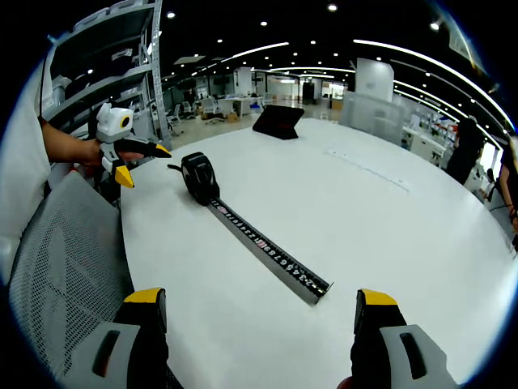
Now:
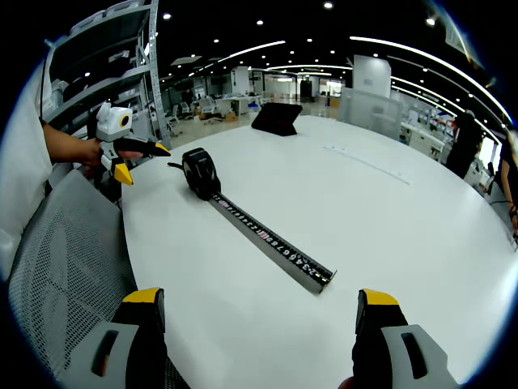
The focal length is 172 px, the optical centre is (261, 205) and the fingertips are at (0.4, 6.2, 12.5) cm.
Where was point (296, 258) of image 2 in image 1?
[293, 268]
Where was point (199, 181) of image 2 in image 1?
[198, 186]
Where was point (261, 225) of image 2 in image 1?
[258, 234]
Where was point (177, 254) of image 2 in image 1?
[175, 259]
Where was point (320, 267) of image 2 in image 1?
[317, 278]
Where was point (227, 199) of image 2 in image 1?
[225, 205]
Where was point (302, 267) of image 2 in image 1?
[299, 278]
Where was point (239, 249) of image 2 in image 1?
[236, 257]
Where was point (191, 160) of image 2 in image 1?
[190, 164]
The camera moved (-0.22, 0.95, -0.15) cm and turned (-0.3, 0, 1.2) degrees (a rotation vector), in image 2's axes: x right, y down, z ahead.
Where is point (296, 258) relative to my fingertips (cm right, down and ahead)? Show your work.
Same point in image 1: (293, 268)
Lens distortion: small
Corrected for the turn = (293, 268) rotated by (0.3, 0, -1.2) degrees = (294, 266)
Parallax in y = 266 − 258 = 8 px, too small to triangulate
Estimated depth ≈ 18.6 cm
Right of the camera ≈ 4.0 cm
Down from the camera ≈ 5.9 cm
From the fingertips = (right, down, depth) − fingertips = (4.0, 5.9, 18.6) − (0.4, 6.2, 12.5) = (3.6, -0.3, 6.1) cm
Is that point where the fingertips would close? no
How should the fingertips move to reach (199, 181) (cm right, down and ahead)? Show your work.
Same point in image 1: (198, 186)
Lens distortion: small
Corrected for the turn = (198, 186) rotated by (0.3, 0, -1.2) degrees = (198, 186)
Parallax in y = 186 − 181 = 5 px, too small to triangulate
Estimated depth ≈ 28.4 cm
Right of the camera ≈ -10.9 cm
Down from the camera ≈ -4.2 cm
From the fingertips = (right, down, depth) − fingertips = (-10.9, -4.2, 28.4) − (0.4, 6.2, 12.5) = (-11.3, -10.4, 15.9) cm
Is that point where the fingertips would close? no
